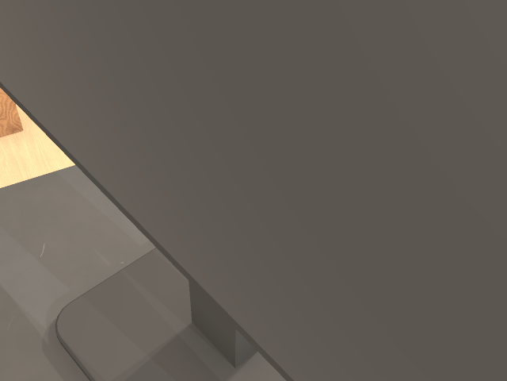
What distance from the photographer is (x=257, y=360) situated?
58.3cm

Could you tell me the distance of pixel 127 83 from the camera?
0.44 metres

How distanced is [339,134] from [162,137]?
167mm

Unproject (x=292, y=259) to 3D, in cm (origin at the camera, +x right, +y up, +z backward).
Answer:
(2.1, -3.6, -38.8)

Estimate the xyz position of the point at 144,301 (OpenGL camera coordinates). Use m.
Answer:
(-0.091, -0.092, -0.618)

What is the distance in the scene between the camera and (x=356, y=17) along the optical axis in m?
0.26

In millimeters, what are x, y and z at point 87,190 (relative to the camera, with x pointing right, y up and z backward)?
(-160, 0, -712)

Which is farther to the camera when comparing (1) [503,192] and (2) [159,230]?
(2) [159,230]

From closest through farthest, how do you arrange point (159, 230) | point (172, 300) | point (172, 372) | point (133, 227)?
point (159, 230) → point (172, 372) → point (172, 300) → point (133, 227)

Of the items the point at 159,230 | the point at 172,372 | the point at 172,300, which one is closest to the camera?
the point at 159,230

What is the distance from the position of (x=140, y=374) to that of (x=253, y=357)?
0.09 m

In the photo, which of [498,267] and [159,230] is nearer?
[498,267]

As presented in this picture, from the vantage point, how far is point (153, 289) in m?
0.63

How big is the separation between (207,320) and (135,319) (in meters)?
0.07

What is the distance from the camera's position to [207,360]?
583 millimetres

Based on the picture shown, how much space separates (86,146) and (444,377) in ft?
1.09

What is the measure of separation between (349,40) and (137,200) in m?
0.29

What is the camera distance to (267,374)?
1.889 ft

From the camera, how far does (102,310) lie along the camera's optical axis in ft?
2.00

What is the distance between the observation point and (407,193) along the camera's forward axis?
28.5 cm

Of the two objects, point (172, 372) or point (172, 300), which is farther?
point (172, 300)

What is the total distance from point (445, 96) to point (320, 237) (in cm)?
12.6

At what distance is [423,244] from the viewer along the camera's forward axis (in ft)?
0.96
